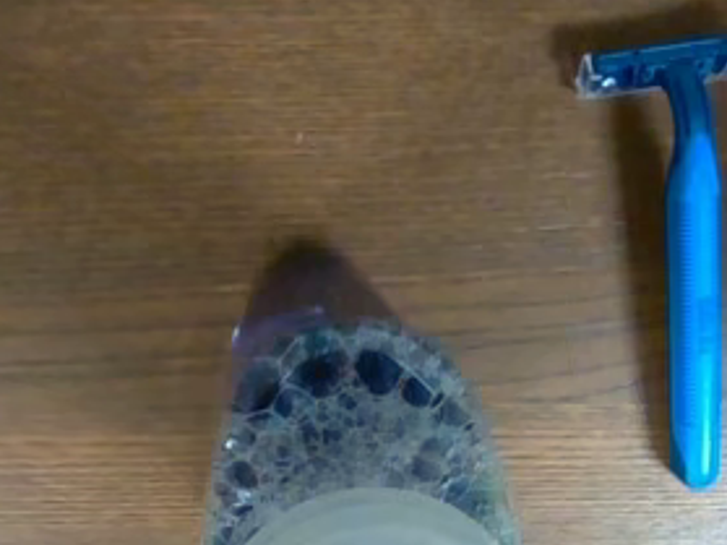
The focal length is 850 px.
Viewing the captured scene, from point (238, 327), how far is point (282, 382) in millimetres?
98

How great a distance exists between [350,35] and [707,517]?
6.34 inches

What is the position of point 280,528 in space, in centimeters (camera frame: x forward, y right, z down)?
(10.4, -1.1, 3.2)

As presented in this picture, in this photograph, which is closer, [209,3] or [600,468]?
[209,3]

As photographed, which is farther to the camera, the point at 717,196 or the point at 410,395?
the point at 717,196

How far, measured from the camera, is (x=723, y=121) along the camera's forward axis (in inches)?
8.81

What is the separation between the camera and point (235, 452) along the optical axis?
0.12 metres

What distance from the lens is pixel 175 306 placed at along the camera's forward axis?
8.38 inches

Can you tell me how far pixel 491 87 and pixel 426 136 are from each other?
20mm

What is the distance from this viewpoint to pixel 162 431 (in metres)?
0.21

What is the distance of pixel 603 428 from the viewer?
22.8 cm

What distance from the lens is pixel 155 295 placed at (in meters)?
0.21

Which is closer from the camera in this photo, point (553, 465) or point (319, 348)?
point (319, 348)

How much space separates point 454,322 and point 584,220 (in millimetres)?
42

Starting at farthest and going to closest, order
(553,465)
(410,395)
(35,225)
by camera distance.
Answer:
1. (553,465)
2. (35,225)
3. (410,395)

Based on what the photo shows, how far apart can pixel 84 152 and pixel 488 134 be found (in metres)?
0.10

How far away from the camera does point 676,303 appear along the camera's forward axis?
215 millimetres

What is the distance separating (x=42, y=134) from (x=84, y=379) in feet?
0.20

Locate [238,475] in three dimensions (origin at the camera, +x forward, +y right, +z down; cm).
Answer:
(11.5, -1.7, 2.8)

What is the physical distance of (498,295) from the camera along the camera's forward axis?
22.2cm

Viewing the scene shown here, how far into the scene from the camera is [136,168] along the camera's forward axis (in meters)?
0.21

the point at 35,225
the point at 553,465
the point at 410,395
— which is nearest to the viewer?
the point at 410,395

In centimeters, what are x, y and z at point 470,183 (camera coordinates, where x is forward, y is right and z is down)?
(21.8, 2.6, -2.2)
